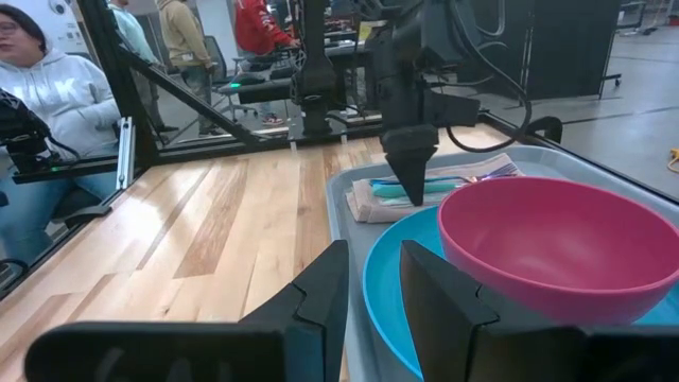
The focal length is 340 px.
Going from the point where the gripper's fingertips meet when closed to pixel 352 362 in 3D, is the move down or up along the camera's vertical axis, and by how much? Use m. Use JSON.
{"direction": "down", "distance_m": 0.098}

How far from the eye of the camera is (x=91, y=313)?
33.5 cm

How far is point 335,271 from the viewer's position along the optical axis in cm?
8.1

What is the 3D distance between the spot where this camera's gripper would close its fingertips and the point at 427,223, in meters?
0.270

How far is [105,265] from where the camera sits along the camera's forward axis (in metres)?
0.407

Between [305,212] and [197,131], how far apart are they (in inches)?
18.40

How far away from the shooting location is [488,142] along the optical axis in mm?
637

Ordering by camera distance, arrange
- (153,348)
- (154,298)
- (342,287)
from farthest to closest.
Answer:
(154,298)
(342,287)
(153,348)

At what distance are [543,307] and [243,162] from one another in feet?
1.936

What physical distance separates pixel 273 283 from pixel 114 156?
1.992 feet

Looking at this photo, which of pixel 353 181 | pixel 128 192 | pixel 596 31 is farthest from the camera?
pixel 596 31

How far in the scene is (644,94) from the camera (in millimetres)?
3781

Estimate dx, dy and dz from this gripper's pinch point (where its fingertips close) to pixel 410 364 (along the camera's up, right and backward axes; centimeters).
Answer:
(-8.9, 3.3, -10.6)

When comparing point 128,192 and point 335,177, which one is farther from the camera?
point 128,192

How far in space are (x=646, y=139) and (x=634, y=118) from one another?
2.003ft

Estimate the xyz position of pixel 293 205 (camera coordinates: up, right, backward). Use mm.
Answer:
(-17, -68, -497)

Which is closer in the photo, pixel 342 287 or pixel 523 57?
pixel 342 287

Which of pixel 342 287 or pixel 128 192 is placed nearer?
pixel 342 287

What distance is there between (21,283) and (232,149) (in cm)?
41.7

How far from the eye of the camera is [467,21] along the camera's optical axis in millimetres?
319

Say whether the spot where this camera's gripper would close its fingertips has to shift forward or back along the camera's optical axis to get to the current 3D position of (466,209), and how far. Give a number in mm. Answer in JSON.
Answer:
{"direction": "forward", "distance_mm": 191}

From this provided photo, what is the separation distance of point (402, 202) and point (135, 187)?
0.491 meters

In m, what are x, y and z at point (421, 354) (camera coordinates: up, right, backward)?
(-0.040, 0.020, -0.085)

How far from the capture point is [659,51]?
5.204 meters

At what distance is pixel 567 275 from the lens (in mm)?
285

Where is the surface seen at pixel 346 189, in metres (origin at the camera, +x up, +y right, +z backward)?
(0.006, 0.009, -0.500)

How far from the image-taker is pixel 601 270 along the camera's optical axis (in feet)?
0.866
